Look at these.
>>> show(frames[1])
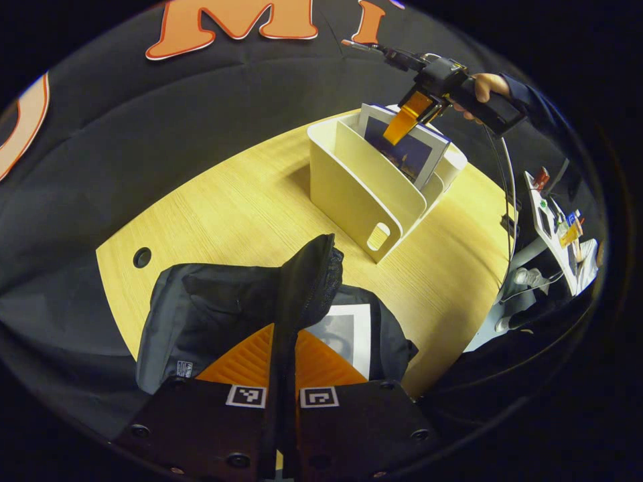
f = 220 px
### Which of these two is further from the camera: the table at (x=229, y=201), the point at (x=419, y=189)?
The table at (x=229, y=201).

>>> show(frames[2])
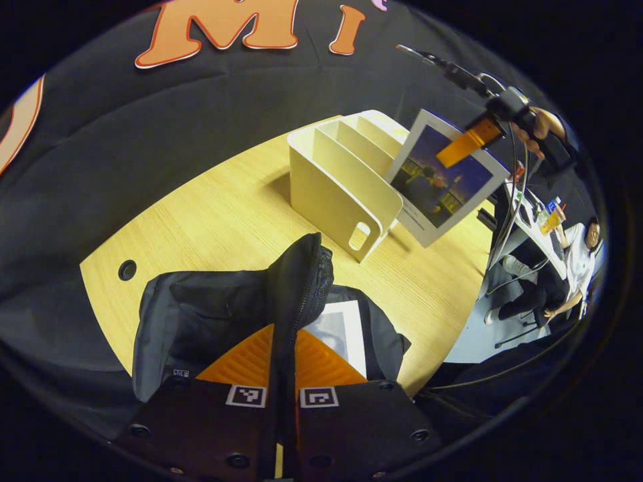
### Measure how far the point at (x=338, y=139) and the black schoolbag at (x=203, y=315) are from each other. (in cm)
49.3 centimeters.

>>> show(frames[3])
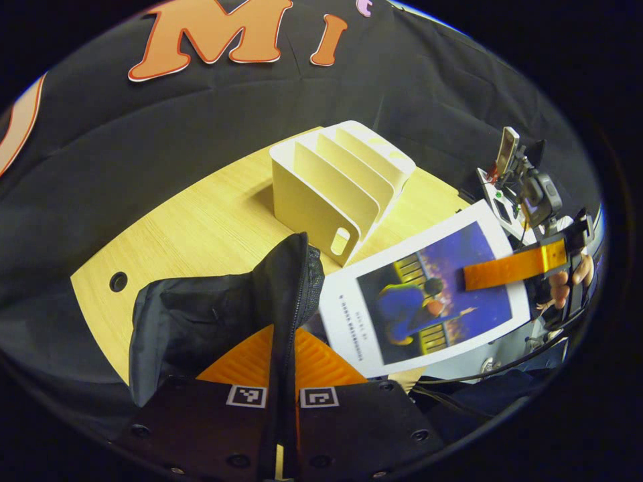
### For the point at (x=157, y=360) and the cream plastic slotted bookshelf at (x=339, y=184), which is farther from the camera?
The cream plastic slotted bookshelf at (x=339, y=184).

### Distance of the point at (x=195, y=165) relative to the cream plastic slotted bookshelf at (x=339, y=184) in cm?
39.0 centimeters.

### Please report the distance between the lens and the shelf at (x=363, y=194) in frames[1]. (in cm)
31.4 centimeters.

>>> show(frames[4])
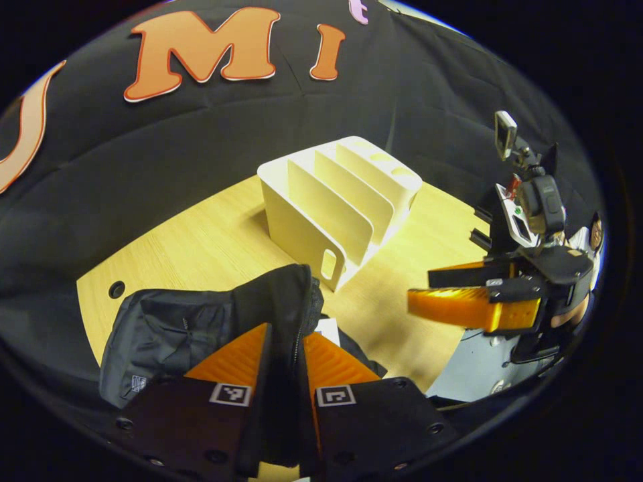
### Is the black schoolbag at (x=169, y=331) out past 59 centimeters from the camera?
Nope.

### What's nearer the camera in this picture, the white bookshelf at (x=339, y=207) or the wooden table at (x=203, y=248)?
The white bookshelf.

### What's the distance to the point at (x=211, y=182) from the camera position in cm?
54.7 centimeters.

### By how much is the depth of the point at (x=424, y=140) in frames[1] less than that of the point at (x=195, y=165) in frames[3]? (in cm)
19.1 centimeters.

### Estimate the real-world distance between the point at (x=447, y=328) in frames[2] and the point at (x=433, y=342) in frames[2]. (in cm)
5.3 centimeters.

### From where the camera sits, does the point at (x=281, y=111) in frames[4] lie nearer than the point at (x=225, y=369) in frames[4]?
Nope.

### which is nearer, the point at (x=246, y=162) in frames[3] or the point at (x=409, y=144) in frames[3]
The point at (x=246, y=162) in frames[3].

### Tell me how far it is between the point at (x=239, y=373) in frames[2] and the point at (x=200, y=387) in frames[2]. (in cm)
2.4 centimeters.

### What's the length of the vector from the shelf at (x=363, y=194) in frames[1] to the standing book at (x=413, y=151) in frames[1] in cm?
13.6 centimeters.

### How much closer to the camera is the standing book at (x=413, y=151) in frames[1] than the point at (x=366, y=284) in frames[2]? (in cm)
9.5 centimeters.

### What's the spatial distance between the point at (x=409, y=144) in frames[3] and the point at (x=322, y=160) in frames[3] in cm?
94.4 centimeters.

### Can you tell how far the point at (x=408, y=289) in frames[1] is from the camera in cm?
39.8 centimeters.

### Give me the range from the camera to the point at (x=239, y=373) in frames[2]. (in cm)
7.6 centimeters.

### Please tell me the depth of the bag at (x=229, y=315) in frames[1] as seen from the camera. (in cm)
29.0 centimeters.

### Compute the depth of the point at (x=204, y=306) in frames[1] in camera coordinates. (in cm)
28.9 centimeters.

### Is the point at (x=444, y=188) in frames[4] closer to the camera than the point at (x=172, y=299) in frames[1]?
Nope.

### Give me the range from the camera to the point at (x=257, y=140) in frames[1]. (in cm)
53.9 centimeters.

